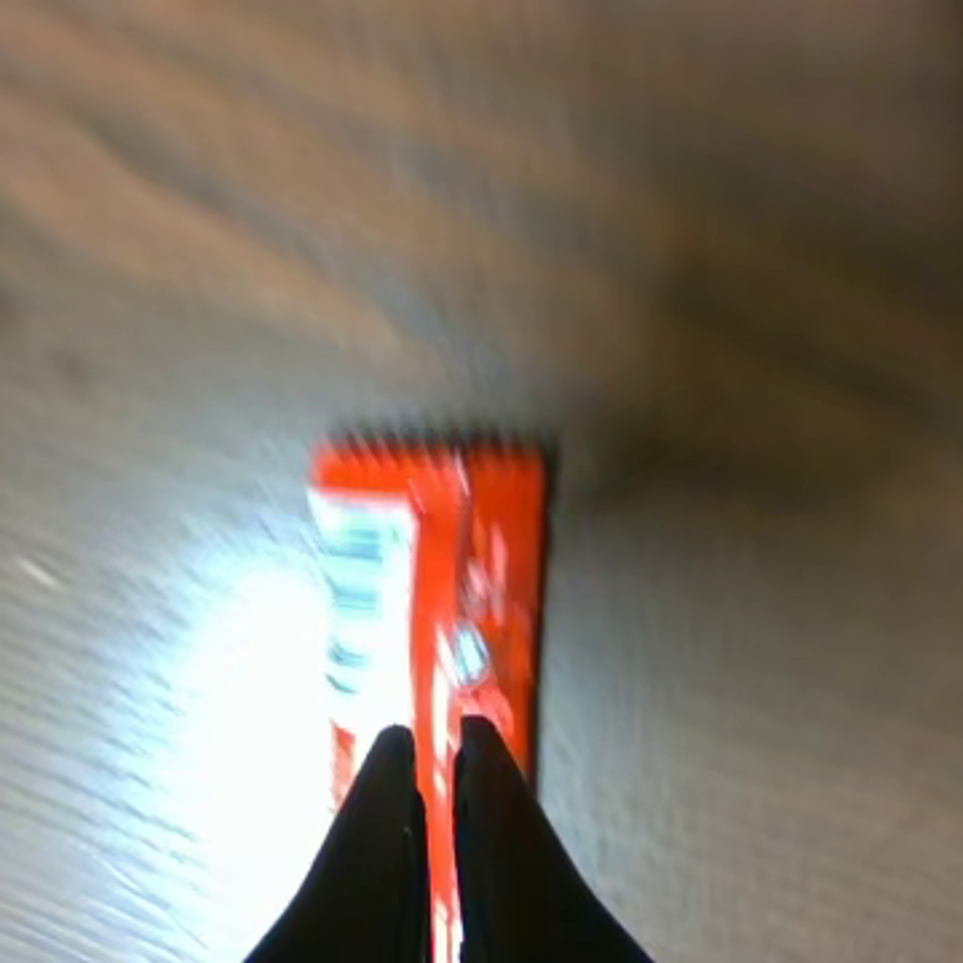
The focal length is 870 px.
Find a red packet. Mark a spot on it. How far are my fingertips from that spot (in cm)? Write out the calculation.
Where the fingertips would meet: pixel (415, 796), depth ≈ 9.5 cm
Red packet: pixel (429, 506), depth ≈ 13.0 cm
Ahead = object depth − fingertip depth = 13.0 − 9.5 = 3.5 cm
Right of the fingertips ≈ 0.2 cm
Down from the fingertips ≈ -3.1 cm
Straight-line distance = √(ahead² + right² + down²) = √(3.5² + 0.2² + (-3.1)²) = 4.7 cm
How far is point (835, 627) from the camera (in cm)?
12.6
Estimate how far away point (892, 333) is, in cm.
11.9
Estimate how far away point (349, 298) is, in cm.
13.1
